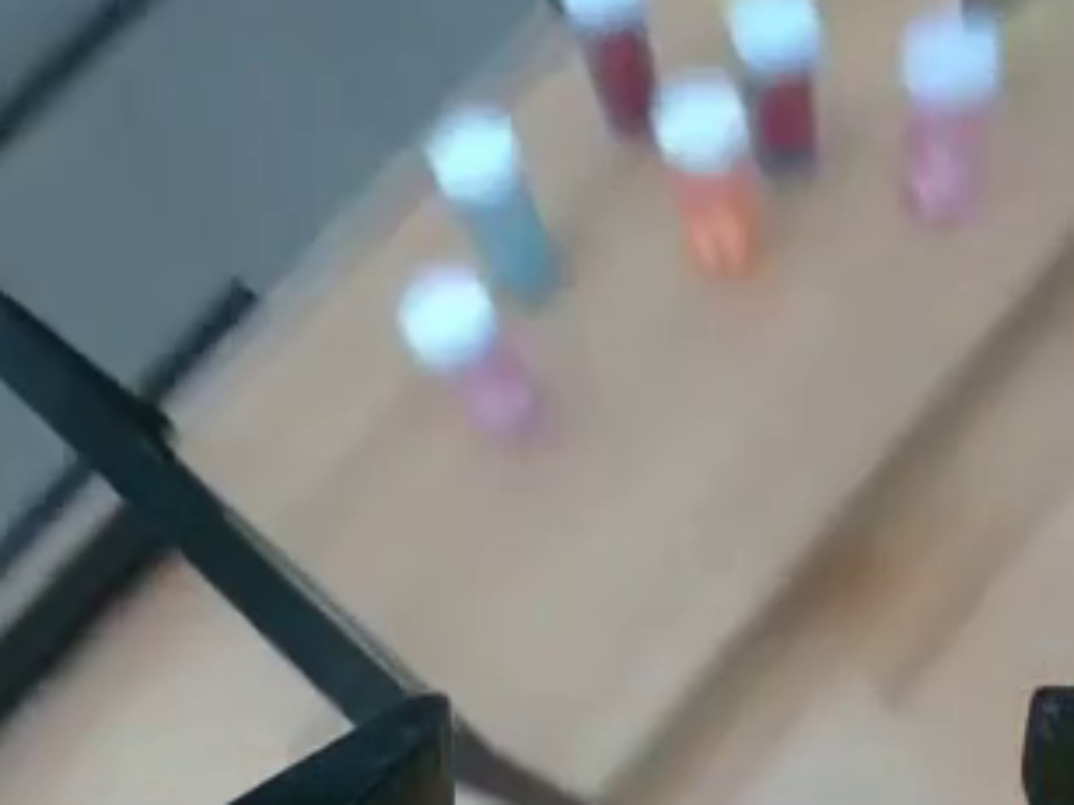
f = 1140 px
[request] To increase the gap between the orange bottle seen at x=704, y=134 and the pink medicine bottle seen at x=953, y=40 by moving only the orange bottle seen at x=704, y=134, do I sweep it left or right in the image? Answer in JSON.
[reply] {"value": "left"}
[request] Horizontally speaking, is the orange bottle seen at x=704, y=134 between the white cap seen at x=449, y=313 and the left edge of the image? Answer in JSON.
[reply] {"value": "no"}
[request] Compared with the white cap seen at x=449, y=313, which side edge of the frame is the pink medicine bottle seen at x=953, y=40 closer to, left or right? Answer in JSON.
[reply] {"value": "right"}
